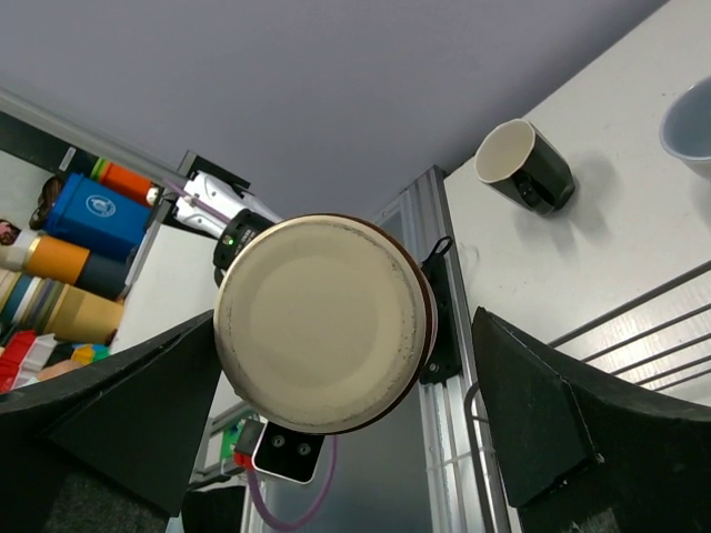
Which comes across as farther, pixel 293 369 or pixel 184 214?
pixel 184 214

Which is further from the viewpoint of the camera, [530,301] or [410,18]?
[410,18]

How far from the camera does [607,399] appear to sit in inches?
2.89

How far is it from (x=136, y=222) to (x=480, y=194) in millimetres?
2433

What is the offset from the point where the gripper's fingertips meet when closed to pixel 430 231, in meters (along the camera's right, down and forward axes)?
(0.116, -0.074, 0.587)

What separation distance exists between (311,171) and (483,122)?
0.315 meters

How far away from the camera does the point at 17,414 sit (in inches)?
2.40

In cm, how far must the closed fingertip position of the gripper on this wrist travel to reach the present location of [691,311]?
38.3

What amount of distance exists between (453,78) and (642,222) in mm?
355

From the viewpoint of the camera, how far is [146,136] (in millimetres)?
731

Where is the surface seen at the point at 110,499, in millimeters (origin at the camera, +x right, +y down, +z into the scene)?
(-48, 44, 82)

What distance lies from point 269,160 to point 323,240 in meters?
0.696

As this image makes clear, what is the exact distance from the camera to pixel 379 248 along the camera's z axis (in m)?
0.126

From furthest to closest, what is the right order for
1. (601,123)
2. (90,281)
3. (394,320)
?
(90,281), (601,123), (394,320)

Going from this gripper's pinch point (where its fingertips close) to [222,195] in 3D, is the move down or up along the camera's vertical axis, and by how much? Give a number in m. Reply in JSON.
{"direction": "up", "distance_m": 0.097}

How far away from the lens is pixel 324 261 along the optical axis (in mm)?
127

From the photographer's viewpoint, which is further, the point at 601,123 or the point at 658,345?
the point at 601,123

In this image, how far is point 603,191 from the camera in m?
0.512

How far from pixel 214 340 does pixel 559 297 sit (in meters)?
0.461

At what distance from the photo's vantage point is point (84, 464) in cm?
7.4

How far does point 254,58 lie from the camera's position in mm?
631

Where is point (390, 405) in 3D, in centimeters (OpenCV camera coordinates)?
(0.7, 4.0, 12.4)

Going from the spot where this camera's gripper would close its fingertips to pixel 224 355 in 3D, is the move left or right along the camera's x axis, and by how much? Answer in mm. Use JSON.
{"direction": "left", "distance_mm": 36}

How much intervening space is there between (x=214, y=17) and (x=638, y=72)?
555mm

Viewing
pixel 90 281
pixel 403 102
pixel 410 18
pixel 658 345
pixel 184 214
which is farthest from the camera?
pixel 90 281

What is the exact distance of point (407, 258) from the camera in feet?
0.422

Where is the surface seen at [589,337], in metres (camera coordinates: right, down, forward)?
(0.237, 0.077, 0.457)
